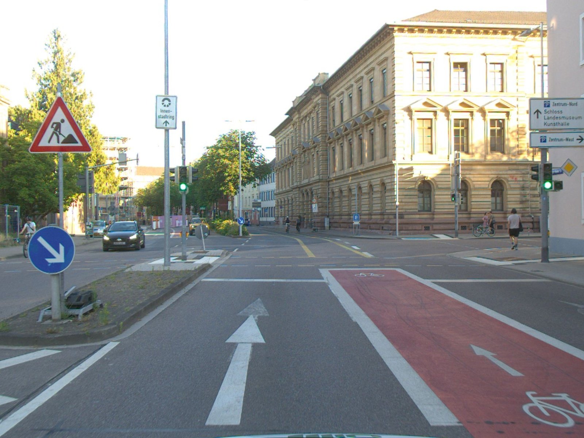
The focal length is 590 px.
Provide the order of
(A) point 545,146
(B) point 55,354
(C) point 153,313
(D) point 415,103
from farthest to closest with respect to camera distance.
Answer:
(D) point 415,103, (A) point 545,146, (C) point 153,313, (B) point 55,354

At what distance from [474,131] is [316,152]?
26663 mm

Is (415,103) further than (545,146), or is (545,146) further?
(415,103)

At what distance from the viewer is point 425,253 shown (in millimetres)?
25059

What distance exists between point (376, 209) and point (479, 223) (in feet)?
34.3

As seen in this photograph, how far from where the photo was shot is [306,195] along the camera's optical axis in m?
79.4

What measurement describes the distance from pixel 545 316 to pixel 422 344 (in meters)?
3.22

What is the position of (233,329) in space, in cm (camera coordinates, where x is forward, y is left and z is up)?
(813, 80, -144)

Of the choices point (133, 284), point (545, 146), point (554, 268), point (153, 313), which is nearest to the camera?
point (153, 313)

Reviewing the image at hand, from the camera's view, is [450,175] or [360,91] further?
[360,91]

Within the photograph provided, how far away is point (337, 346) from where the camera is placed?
714 centimetres

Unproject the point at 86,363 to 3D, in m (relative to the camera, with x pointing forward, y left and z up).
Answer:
(6.13, 2.12, -1.42)

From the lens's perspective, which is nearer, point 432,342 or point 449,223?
point 432,342

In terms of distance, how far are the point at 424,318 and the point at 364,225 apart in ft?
153

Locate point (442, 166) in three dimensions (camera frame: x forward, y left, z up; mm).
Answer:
(48328, -12443, 4155)

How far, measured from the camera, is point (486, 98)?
4879 cm

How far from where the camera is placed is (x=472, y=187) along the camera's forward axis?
48532 millimetres

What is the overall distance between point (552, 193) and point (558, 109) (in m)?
5.01

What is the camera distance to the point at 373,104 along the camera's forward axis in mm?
53489

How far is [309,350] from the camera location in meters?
6.85

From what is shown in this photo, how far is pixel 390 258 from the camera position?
2155 centimetres

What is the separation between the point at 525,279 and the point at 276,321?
27.9 feet

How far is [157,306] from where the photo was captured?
993 cm
